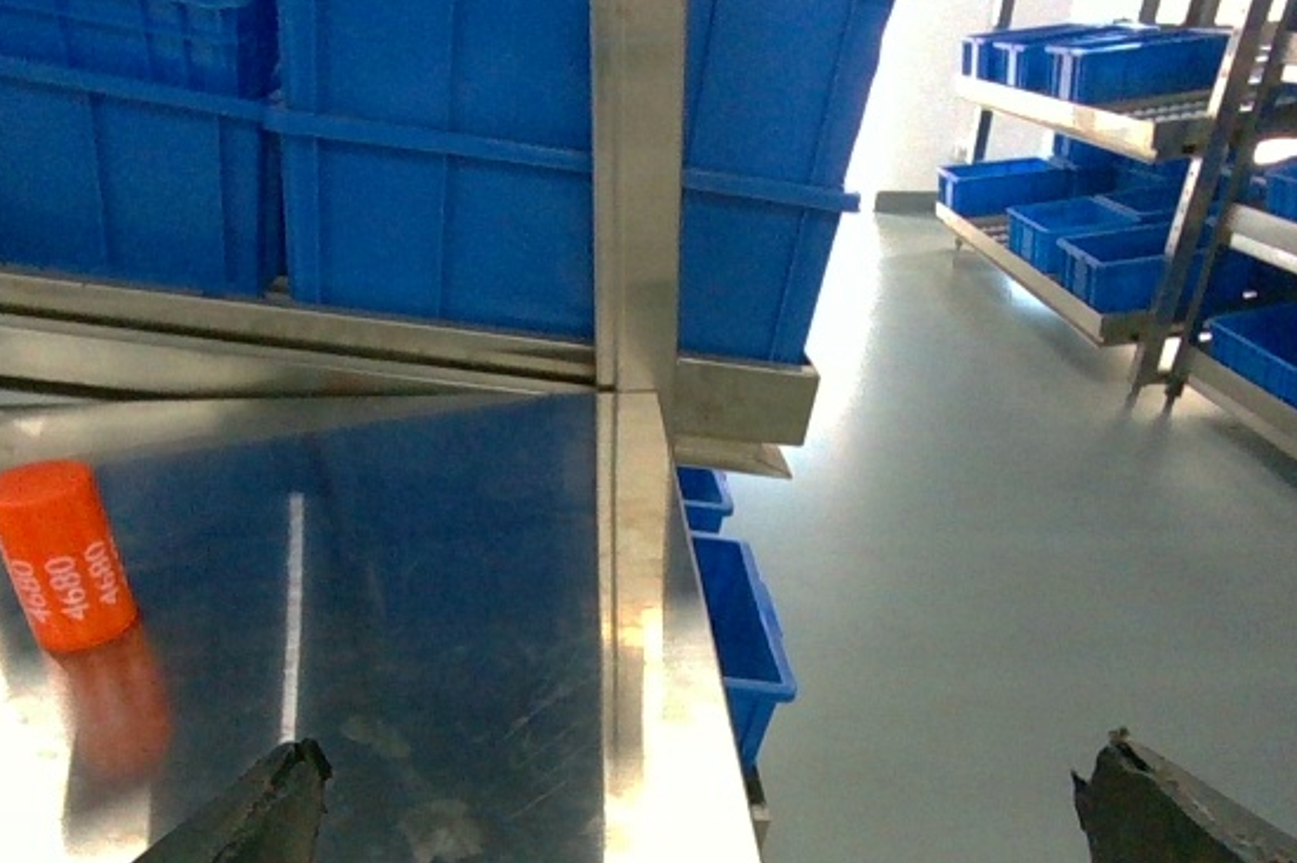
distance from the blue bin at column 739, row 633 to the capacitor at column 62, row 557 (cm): 92
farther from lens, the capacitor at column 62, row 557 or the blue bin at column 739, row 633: blue bin
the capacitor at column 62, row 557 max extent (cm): 9
